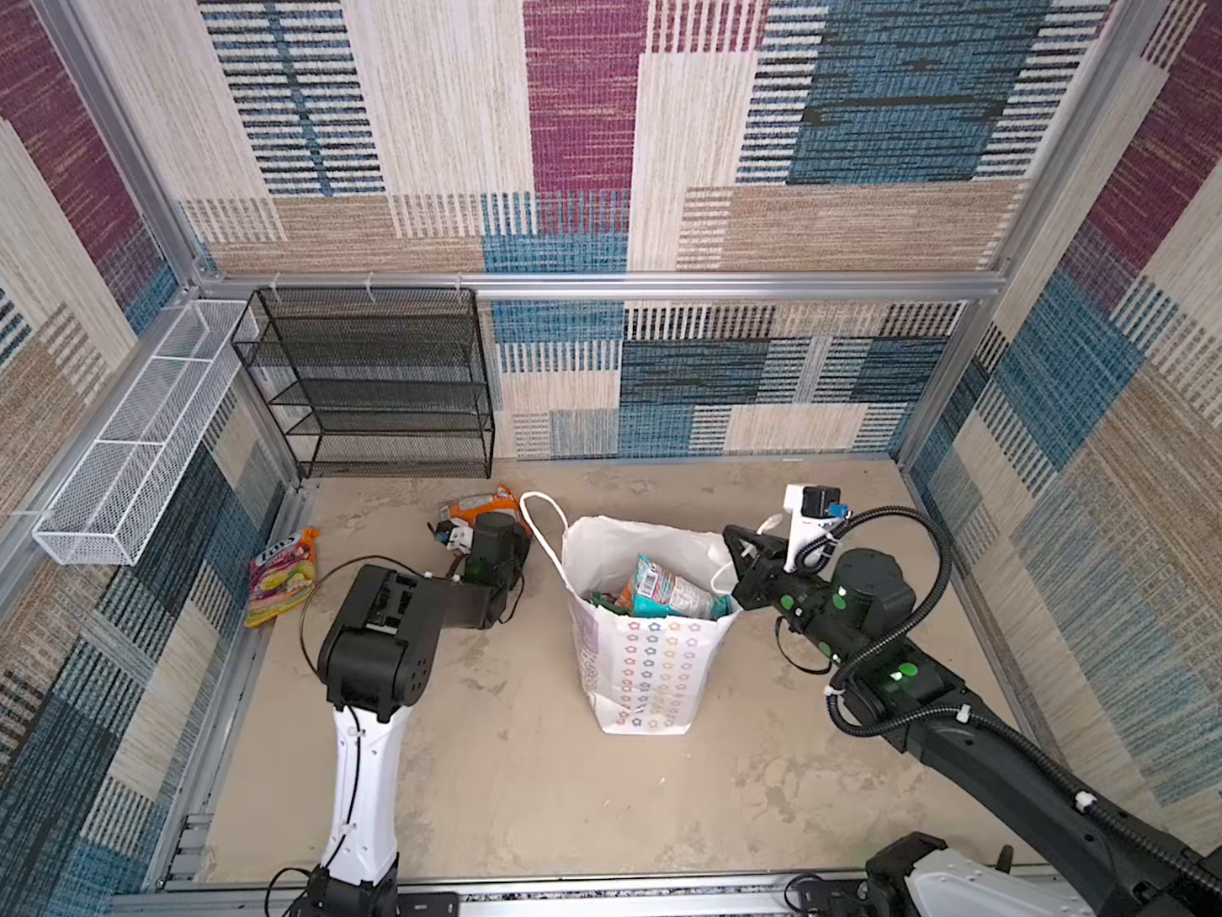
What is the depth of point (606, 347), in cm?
109.5
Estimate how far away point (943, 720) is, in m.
0.535
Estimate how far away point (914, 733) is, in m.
0.557
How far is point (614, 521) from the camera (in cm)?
81.5
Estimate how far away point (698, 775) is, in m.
0.862
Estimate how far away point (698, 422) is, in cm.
123.3
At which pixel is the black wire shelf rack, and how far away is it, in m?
(360, 382), 1.132 m
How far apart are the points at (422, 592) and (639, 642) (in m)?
0.263
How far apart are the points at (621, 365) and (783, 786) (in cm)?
71.6
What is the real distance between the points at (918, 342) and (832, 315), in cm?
17.3
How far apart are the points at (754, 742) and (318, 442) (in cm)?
89.3
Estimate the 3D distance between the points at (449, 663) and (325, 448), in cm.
47.3
